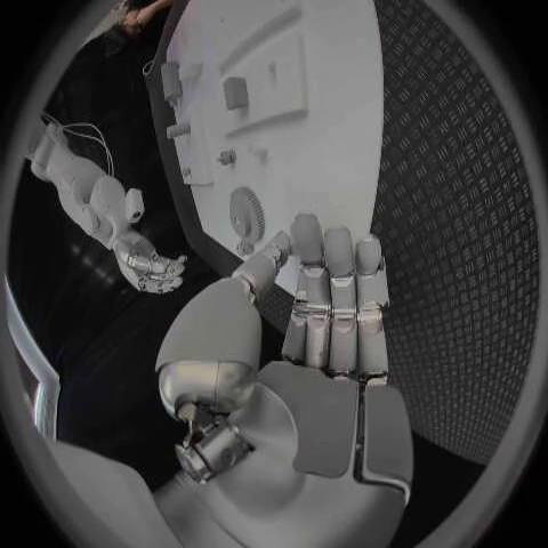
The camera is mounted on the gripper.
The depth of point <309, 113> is 9 cm.
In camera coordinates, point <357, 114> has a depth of 7 cm.
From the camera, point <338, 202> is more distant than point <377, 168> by 3 cm.
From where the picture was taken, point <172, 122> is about 25 cm away.
